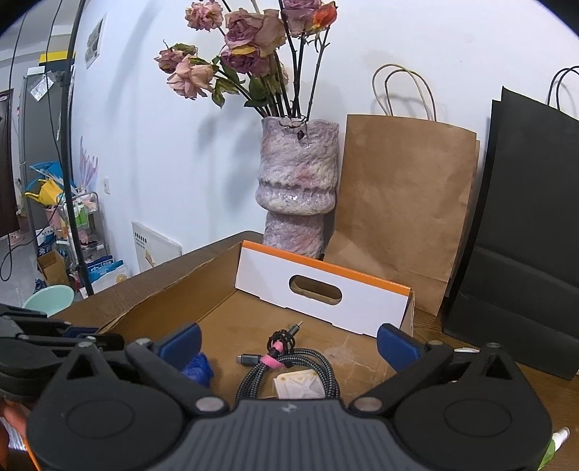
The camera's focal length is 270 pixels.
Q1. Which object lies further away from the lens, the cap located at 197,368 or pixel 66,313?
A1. Pixel 66,313, by depth.

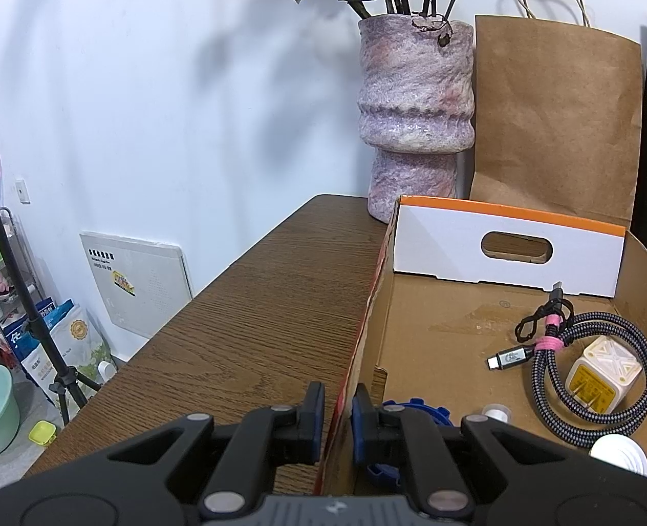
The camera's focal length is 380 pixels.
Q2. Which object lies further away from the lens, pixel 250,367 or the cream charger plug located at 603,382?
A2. Pixel 250,367, by depth.

